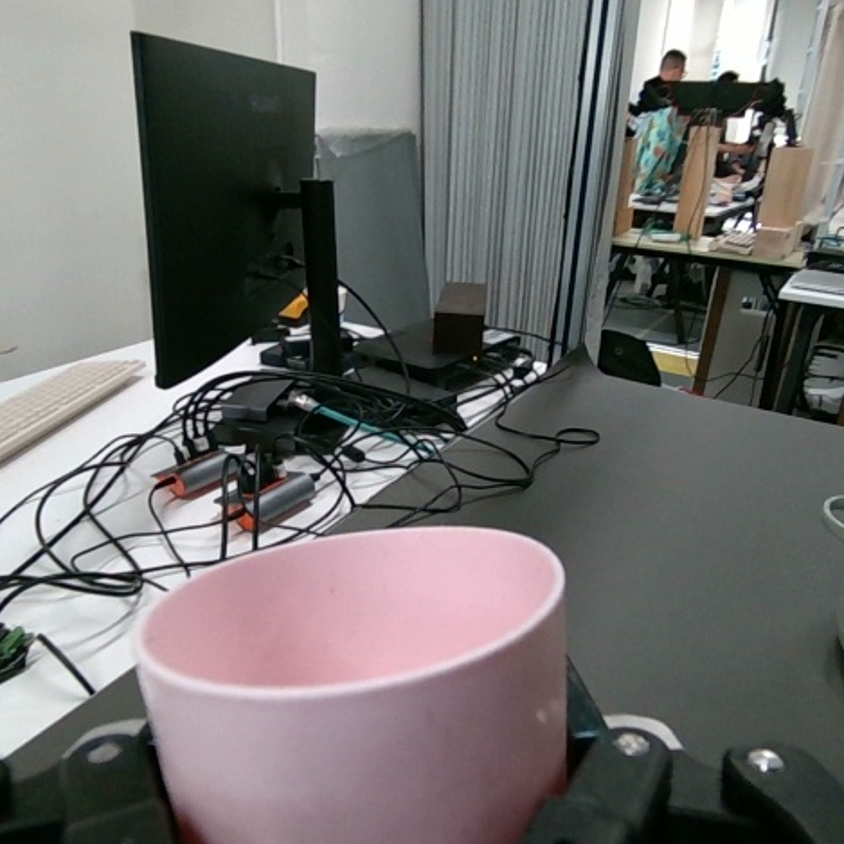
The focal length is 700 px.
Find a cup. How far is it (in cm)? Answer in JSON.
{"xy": [353, 691], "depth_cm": 9.6}
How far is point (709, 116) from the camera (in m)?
2.476
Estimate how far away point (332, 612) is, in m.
0.153
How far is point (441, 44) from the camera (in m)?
2.298
